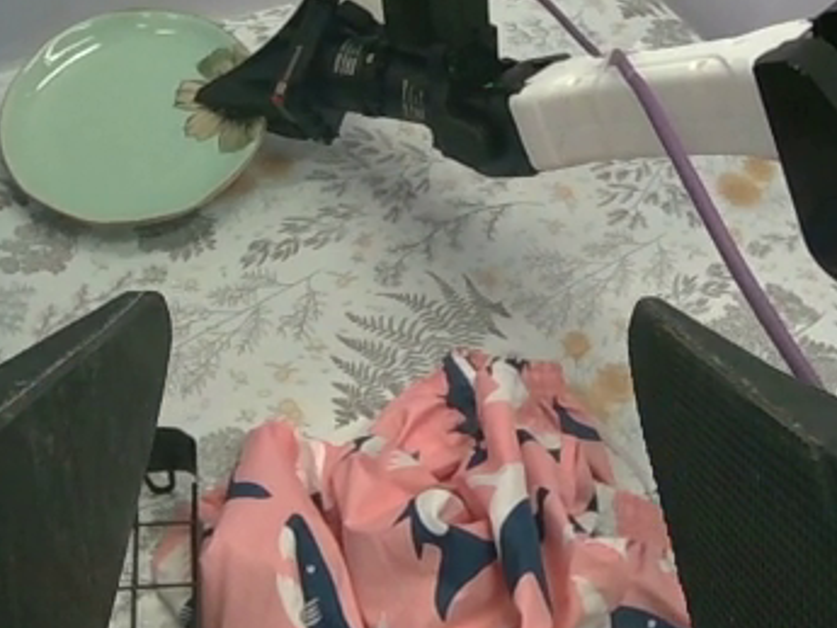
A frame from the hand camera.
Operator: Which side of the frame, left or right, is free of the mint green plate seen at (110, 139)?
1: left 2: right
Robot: 2: right
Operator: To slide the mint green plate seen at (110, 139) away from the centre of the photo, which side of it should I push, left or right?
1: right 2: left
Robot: 1: right
